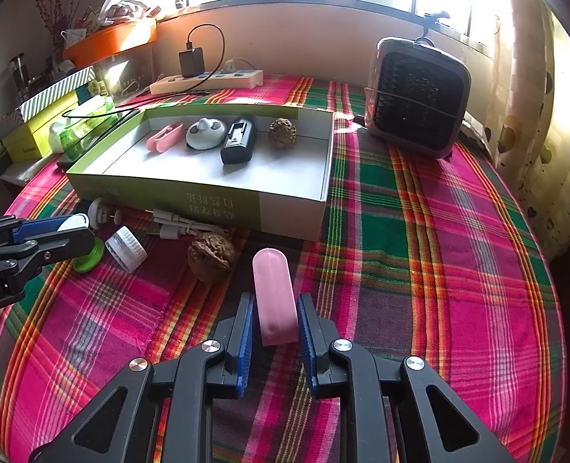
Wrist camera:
Order the surface at x=464, y=130 and the surface at x=126, y=130 by distance to the camera: which is closest? Tell me briefly.
The surface at x=126, y=130, by the look of it.

Estimate the distance that separates the surface at x=280, y=389 and the surface at x=321, y=402. (in m) Tell me briefly.
About 0.021 m.

Find the distance between the surface at x=263, y=62 and the camera. (in m) Tell me briefly.
Roughly 0.472 m from the viewpoint.

Compare the depth of the surface at x=377, y=327 and the surface at x=280, y=389. Which is farther? Answer in a sentence.
I think the surface at x=377, y=327.

